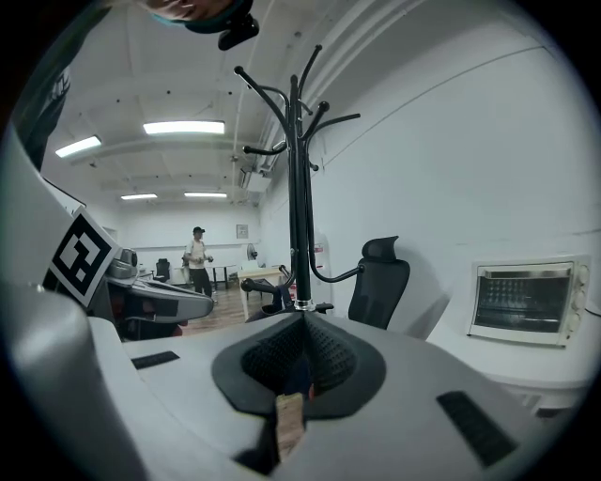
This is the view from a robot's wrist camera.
How long would a straight line from the spot at pixel (370, 122) to the spot at pixel (183, 234) be?
1: 20 feet
2: 11 feet
1
I want to know how far the spot at pixel (370, 122) is from the camera.
1: 2 feet
2: 3 feet
3: 6 feet
4: 1 foot
2
How much distance separates the camera from the spot at pixel (183, 234)?
1: 14 feet
2: 62 feet
3: 29 feet
1
